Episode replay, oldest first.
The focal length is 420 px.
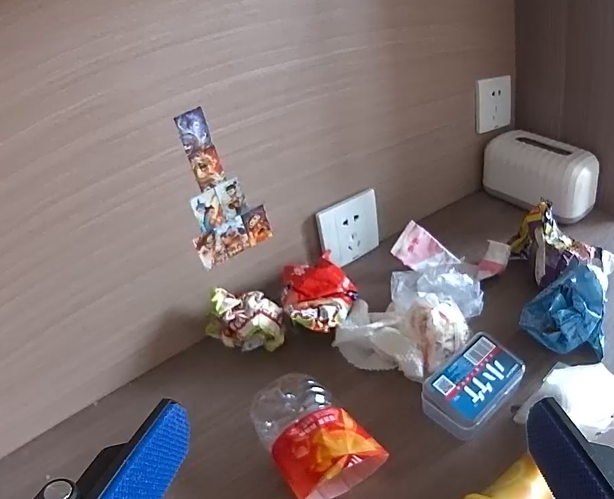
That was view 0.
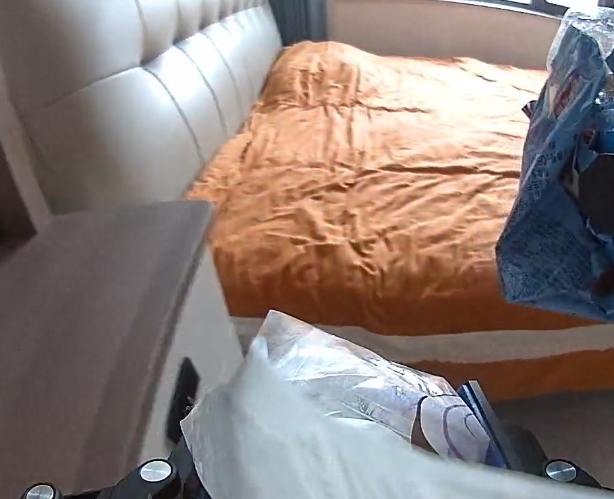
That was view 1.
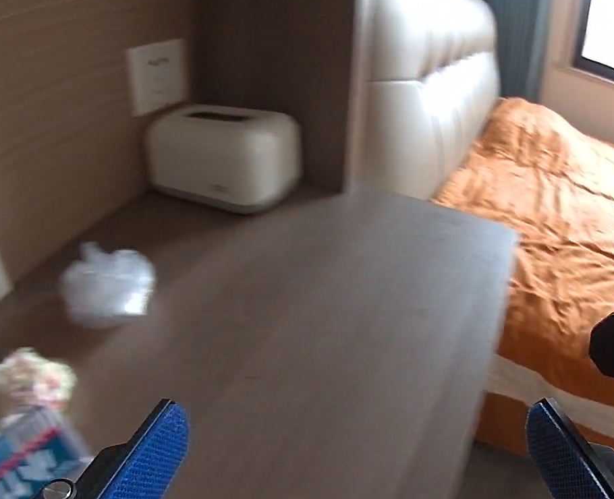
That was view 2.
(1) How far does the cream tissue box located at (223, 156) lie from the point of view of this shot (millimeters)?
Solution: about 417 mm
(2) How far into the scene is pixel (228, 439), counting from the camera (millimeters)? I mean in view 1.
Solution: about 83 mm
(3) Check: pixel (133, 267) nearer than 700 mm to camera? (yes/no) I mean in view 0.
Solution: yes
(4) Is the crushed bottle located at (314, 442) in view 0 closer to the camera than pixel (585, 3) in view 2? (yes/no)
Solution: yes
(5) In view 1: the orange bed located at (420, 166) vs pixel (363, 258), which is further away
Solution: the orange bed located at (420, 166)
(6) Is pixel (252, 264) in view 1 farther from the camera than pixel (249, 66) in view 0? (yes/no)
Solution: yes
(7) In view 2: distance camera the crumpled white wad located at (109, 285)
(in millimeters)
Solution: about 294 mm
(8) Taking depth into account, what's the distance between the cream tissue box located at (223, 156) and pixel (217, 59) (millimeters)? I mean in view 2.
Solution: about 167 mm
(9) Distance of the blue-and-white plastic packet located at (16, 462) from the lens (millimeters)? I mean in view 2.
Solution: about 166 mm
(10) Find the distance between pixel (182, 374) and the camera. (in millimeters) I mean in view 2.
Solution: about 274 mm
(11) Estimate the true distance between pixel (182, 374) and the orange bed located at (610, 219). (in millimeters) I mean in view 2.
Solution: about 1279 mm
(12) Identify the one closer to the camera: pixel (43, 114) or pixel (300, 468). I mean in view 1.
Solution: pixel (300, 468)
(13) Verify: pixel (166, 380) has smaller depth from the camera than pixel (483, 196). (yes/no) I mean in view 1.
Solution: yes
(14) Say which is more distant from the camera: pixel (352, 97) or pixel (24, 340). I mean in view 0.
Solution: pixel (352, 97)
